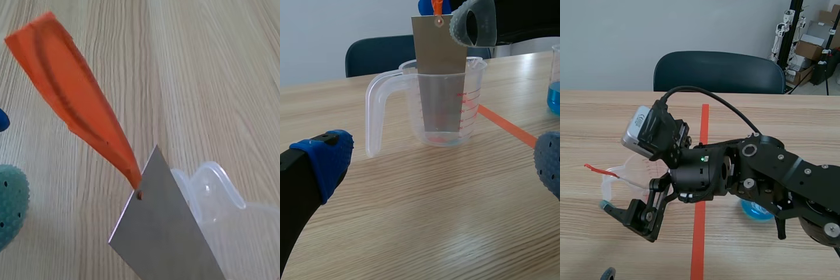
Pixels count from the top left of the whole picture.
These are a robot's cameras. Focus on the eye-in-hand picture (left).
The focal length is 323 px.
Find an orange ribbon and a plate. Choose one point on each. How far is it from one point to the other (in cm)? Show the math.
Orange ribbon: pixel (77, 100), depth ≈ 9.2 cm
Plate: pixel (176, 264), depth ≈ 14.5 cm
Offset across the image ≈ 6.7 cm
Depth offset = 14.5 - 9.2 = 5.3 cm
Distance = √(offset across the image² + depth offset²) = √(6.7² + 5.3²) = 8.5 cm
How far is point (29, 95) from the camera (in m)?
0.320
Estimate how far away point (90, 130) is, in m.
0.096
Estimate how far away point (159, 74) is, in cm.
36.7
